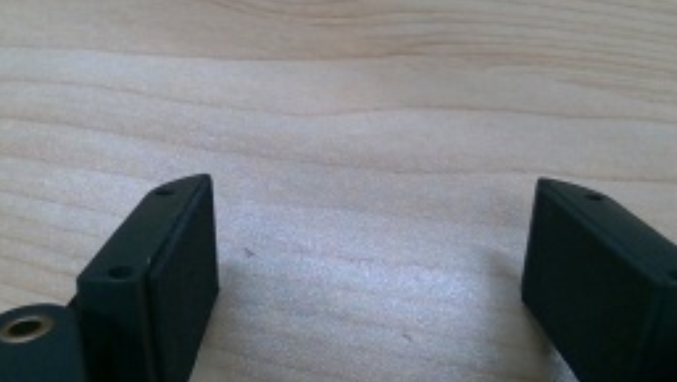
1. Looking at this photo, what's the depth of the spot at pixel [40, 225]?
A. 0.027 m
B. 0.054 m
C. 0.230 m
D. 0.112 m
D.
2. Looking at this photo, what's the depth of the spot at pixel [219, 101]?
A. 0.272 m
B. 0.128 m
B.
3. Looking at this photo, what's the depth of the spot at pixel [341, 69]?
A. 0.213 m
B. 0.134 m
B.
